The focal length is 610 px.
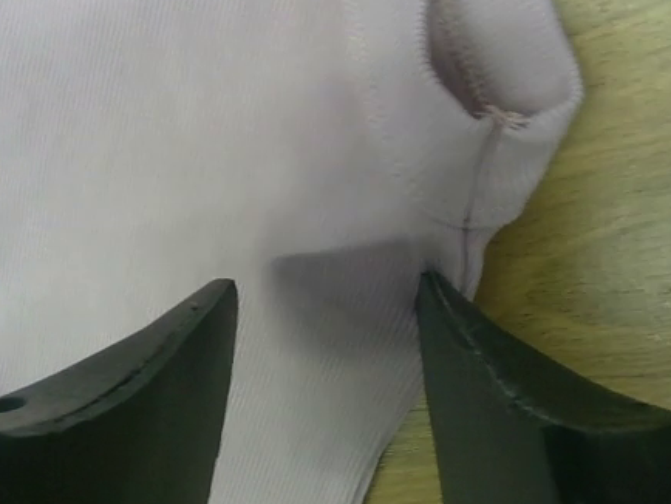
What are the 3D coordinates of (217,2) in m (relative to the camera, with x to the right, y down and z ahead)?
(-0.029, -0.061, 0.147)

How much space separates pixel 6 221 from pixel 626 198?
172 millimetres

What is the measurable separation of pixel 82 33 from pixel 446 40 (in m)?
0.096

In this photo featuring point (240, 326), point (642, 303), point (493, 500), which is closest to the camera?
point (493, 500)

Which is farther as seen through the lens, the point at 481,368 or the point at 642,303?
the point at 642,303

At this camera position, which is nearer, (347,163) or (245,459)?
(347,163)

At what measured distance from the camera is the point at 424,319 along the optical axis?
0.137 meters

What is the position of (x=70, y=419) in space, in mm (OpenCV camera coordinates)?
(-29, 18, 68)

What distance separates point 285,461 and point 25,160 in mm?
115

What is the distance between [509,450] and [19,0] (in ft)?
0.554

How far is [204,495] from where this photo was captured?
0.117 meters

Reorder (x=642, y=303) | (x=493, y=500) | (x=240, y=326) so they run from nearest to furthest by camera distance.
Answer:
(x=493, y=500) → (x=642, y=303) → (x=240, y=326)

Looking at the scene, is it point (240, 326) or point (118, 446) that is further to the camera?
point (240, 326)

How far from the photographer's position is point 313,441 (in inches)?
6.86

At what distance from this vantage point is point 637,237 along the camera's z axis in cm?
13.3

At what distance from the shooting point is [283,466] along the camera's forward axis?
180 millimetres

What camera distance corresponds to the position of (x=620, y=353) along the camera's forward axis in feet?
0.463

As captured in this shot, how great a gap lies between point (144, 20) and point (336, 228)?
0.237 feet

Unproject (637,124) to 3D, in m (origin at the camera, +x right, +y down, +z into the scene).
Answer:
(0.064, -0.027, 0.126)

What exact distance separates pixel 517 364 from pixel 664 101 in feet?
0.236

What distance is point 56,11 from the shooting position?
0.160 metres

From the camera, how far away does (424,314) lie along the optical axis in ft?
0.450

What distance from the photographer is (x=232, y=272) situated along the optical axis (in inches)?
6.57
